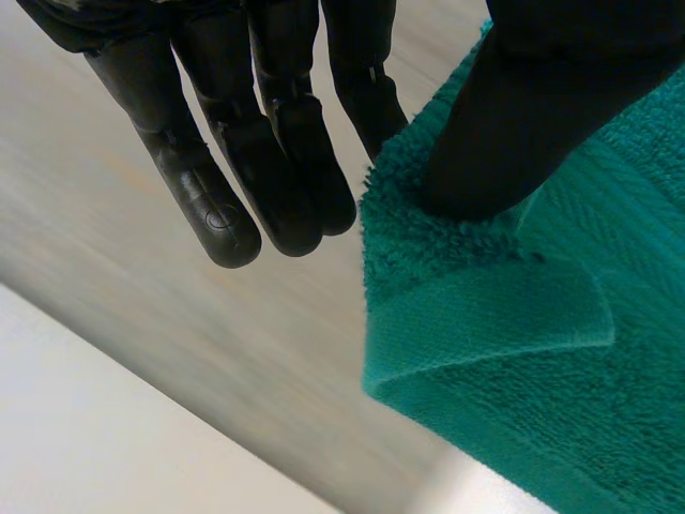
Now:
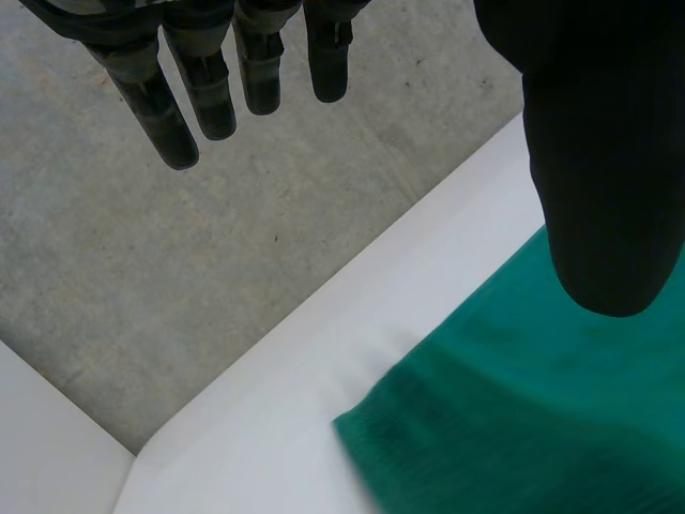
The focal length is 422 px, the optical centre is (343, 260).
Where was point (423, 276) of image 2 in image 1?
out of view
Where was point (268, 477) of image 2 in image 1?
out of view
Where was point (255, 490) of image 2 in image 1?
out of view
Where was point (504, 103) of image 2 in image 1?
out of view
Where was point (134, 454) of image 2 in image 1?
out of view
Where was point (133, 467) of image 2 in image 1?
out of view
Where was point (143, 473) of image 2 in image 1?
out of view
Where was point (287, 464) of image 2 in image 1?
out of view
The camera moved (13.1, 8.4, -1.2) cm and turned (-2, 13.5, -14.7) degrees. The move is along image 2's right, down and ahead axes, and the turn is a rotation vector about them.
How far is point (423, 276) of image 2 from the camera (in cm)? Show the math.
Match in image 1: out of view, so can't triangulate
Estimated depth ≈ 43.7 cm
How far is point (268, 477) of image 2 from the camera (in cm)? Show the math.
Match in image 1: out of view, so can't triangulate
Estimated depth ≈ 32.1 cm
